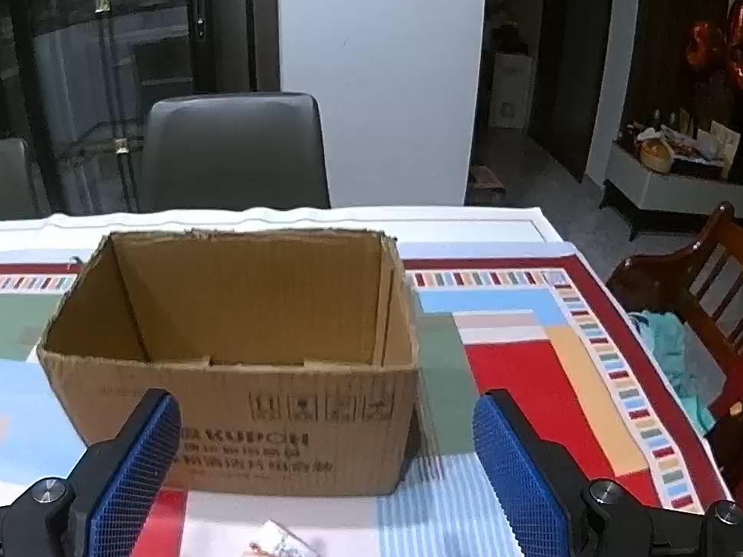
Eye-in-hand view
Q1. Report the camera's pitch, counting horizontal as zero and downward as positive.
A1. 36°

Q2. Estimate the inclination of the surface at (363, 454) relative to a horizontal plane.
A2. 88°

